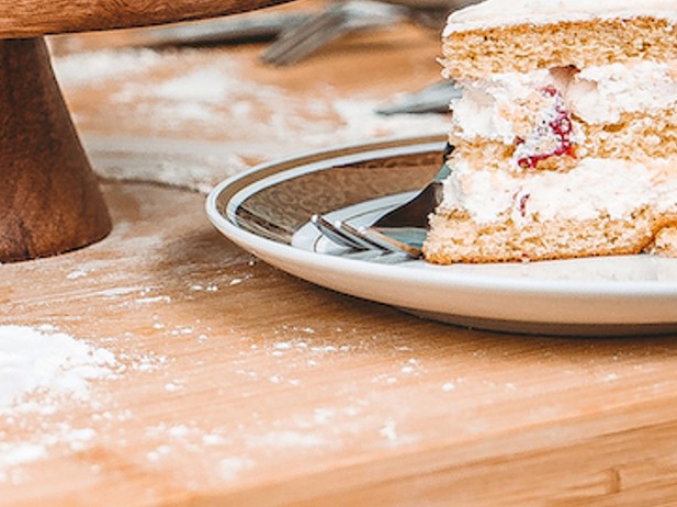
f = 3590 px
Compare the depth of the fork seen at <346, 25> and the cake slice on plate seen at <611, 110>. Which is farther? -> The fork.
The point at <288, 296> — depth? -> 98.1cm.
Estimate the distance between the camera and the point at <608, 158>. -> 95.2cm.
Estimate the real-world distance between the fork seen at <346, 25> and the cake slice on plate seen at <611, 110>. -> 34.0cm.
what is distance of the point at <307, 106> to the camera -> 120.6cm.
Please determine how far apart the point at <593, 229> and the point at <307, 106> are. -> 26.1cm.
The point at <593, 229> — depth? -> 95.5cm.
